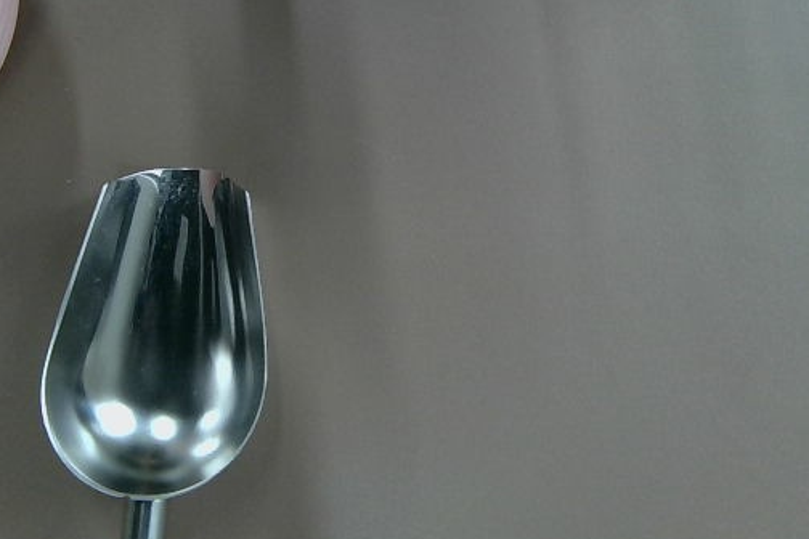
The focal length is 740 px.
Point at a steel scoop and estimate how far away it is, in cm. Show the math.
Pixel: (156, 340)
Endpoints: (45, 365), (265, 365)
Size in the image = 265 - 45 = 220 px
True size ~ 9.5 cm
Distance = focal length * true size / size in the image = 740 * 9.5 / 220 = 32.0 cm
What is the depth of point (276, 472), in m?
0.35
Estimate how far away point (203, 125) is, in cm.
36.7
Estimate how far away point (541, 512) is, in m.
0.34
